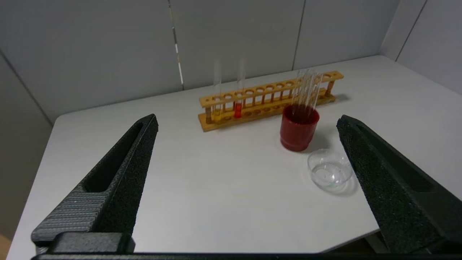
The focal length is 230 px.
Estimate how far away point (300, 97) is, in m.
0.537
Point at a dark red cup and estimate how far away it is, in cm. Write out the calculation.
Location: (297, 125)
Edges: (281, 126), (314, 132)
Size in pixels = √((314 − 281)² + (132 − 126)²) = 34 px
Real size ≈ 7.3 cm
Distance from the camera = focal length × real size / size in pixels = 230 × 7.3 / 34 = 49.4 cm
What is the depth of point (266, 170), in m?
0.509
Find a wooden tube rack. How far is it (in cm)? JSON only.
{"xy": [260, 94], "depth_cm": 57.9}
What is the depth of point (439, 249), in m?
0.064
